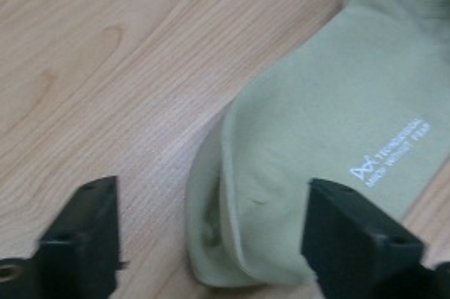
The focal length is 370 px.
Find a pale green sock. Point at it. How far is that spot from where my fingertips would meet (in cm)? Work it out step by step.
Where the fingertips would meet: pixel (210, 218), depth ≈ 11.4 cm
Pale green sock: pixel (354, 115), depth ≈ 15.4 cm
Forward = object depth - fingertip depth = 15.4 - 11.4 = 4.0 cm
Right of the fingertips ≈ 6.4 cm
Down from the fingertips ≈ -4.1 cm
Straight-line distance = sqrt(forward^2 + right^2 + down^2) = sqrt(4.0^2 + 6.4^2 + (-4.1)^2) = 8.6 cm
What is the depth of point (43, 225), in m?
0.14
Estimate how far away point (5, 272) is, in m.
0.07
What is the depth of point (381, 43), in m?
0.17
